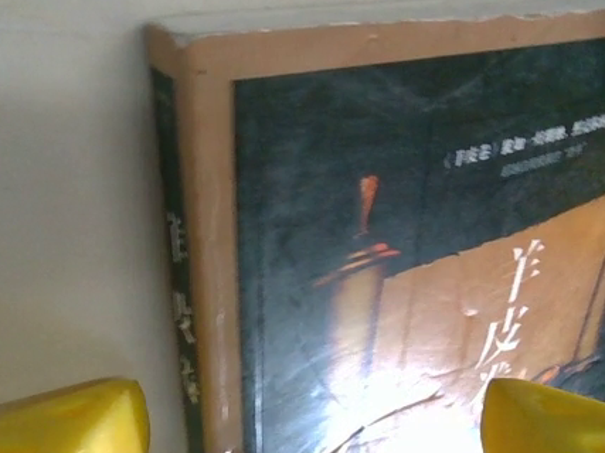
### Range to point <456, 354> (inches)?
4.9 inches

### Let me know the depth of point <466, 125>. Measure in inches.
3.7 inches

### From this vantage point, how far off is point <230, 425> (inches)?
3.8 inches

### Which one's nearer, point <451, 416> or point <339, 306>?
Point <339, 306>

### need distance point <70, 268> to point <339, 306>
Measure in inches.
1.7 inches

